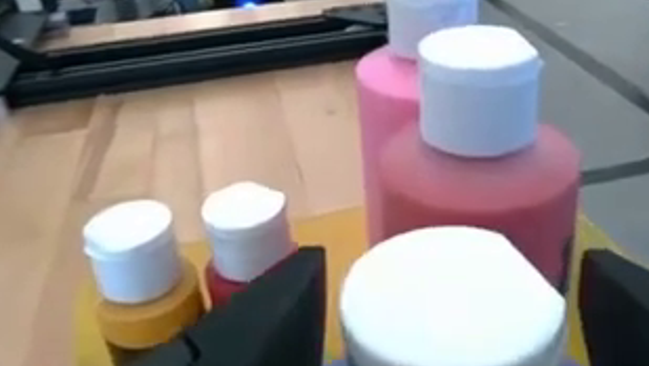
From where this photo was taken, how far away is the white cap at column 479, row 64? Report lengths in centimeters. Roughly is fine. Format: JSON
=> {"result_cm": 15}
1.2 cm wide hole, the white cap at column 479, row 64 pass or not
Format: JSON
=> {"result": false}
